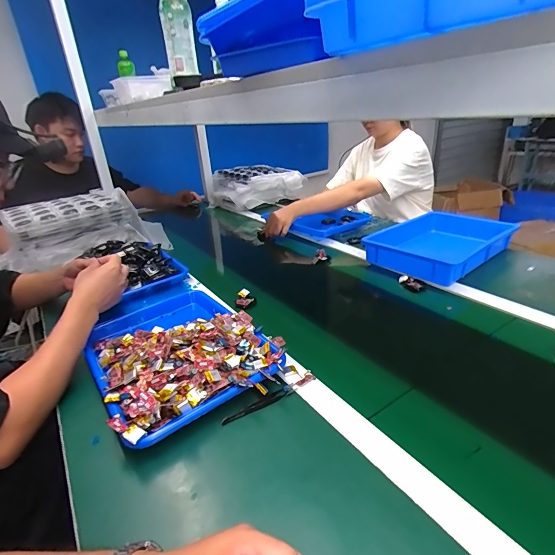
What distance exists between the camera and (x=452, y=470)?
404 millimetres

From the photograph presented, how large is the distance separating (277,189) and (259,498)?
118.4cm

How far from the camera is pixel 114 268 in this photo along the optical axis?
64.7 centimetres

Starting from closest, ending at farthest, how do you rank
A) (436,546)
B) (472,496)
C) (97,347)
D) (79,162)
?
1. (436,546)
2. (472,496)
3. (97,347)
4. (79,162)

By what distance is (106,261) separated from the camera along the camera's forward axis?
650 mm

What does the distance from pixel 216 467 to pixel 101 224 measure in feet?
2.71

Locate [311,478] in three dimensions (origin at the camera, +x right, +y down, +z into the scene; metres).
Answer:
(0.037, 0.219, 0.384)

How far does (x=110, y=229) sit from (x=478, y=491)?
1.03 metres

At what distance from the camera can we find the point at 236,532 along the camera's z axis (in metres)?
0.28

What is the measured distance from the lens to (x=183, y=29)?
704 mm

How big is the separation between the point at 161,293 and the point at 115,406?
391mm

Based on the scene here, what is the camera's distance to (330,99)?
356mm

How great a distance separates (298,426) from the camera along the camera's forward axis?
0.45 metres

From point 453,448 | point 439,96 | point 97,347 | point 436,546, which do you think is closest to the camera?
point 439,96

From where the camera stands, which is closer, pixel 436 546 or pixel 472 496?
pixel 436 546

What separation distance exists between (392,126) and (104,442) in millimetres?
1196

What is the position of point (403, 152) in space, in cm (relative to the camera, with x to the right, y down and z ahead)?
(41.2, -40.9, 116.1)

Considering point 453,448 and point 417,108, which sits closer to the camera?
point 417,108

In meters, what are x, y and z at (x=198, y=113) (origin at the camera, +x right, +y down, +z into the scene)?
(-0.136, -0.281, 0.605)

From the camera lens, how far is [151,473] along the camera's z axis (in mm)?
425

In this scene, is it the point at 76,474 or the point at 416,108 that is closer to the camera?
the point at 416,108

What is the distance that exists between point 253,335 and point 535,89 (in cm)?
46.6

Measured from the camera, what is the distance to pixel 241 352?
54.7 cm
